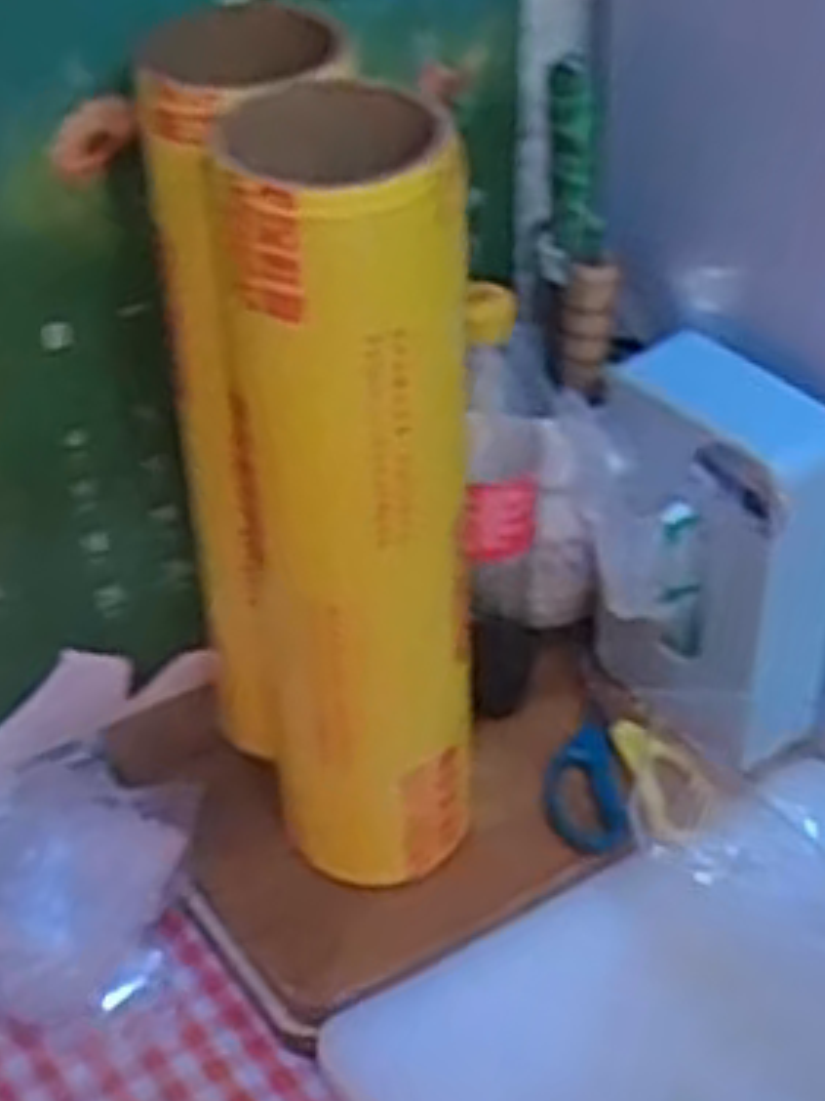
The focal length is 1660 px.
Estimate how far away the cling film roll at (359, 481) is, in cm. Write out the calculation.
Opposite edges: (339, 76), (344, 886)
Real size ~ 34.0 cm
Apparent size = sqrt((344 - 339)**2 + (886 - 76)**2) = 810 px
Depth = focal length * real size / apparent size = 1660 * 34.0 / 810 = 69.7 cm
